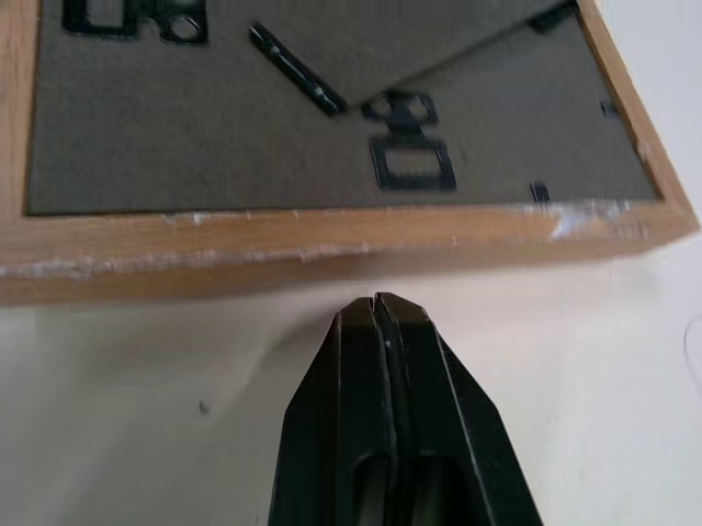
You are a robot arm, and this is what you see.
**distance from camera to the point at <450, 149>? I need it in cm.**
11.4 centimetres.

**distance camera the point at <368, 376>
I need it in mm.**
66 millimetres.

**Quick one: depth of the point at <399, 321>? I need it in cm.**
7.6 centimetres.

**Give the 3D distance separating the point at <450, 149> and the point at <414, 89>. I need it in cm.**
2.0 centimetres.

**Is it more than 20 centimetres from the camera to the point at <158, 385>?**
No.

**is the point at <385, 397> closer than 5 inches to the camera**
Yes.

